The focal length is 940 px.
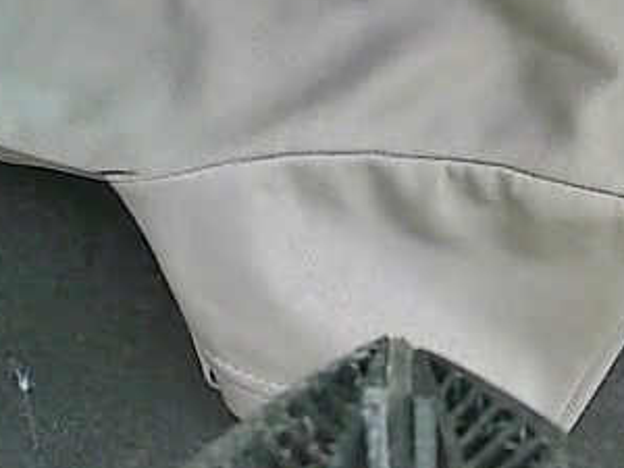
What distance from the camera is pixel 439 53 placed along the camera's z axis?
0.752 feet

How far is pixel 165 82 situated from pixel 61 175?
0.040 meters

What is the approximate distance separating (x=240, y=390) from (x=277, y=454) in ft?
0.444

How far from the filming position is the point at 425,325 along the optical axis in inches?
8.99

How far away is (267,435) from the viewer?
0.111 m

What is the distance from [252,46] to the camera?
0.235m

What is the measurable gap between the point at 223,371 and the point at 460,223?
0.070 metres

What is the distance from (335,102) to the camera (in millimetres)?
233

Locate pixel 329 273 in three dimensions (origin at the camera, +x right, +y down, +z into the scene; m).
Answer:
(0.004, 0.009, 0.228)

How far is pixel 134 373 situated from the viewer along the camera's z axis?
26.6 centimetres

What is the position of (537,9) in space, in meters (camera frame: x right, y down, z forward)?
(0.054, -0.054, 0.222)

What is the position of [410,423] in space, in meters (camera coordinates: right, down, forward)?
(0.013, 0.025, 0.123)

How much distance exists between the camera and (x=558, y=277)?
225 millimetres

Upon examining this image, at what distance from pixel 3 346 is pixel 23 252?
27mm

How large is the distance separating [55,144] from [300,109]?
2.41 inches

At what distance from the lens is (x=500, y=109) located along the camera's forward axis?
0.736 feet

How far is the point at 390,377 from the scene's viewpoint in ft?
0.412

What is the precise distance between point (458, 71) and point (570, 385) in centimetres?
8.4
